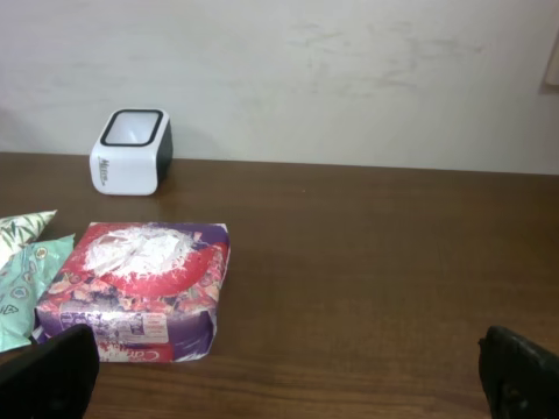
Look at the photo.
Which lies at the greater depth: the surface at (75, 89) or the surface at (344, 346)?
surface at (75, 89)
Not the pixel distance, the real one: how far is the surface at (529, 146) from the surface at (344, 346) in centimetres? Leave out the unit.
48.2
What's the camera depth reading for the surface at (446, 27) in centimetres? Leave out the unit.
50.7
What depth would a depth sensor at the camera report for the surface at (529, 146) in centimetres? Leave out the unit.
57.9
